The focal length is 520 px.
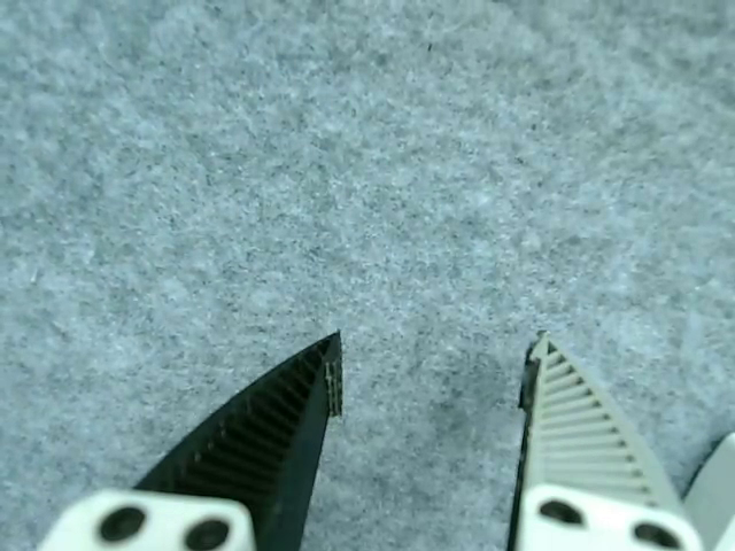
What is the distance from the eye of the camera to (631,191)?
131 mm

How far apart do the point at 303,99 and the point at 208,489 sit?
0.086m

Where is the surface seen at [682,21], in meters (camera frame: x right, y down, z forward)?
(0.073, -0.060, 0.120)

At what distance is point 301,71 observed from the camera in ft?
0.396

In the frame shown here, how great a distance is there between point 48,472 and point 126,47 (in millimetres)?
123

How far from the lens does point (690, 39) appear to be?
0.121 meters

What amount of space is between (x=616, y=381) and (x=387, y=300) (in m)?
0.069

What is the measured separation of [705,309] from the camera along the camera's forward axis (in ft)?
0.461

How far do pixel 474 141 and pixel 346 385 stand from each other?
0.074m

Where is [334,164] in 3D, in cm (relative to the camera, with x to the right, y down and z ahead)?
(-0.8, -2.8, 12.7)

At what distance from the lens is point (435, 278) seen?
0.137 meters

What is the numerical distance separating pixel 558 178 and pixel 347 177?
0.053 m

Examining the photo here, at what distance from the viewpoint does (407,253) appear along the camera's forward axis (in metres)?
0.134

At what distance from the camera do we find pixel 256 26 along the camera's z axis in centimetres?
11.8

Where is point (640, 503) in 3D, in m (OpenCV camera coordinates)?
(0.040, 0.033, 0.076)

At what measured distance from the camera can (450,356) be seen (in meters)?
0.144

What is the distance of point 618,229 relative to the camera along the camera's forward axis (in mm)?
134

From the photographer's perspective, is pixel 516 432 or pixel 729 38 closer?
pixel 729 38

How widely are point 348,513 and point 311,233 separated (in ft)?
0.292
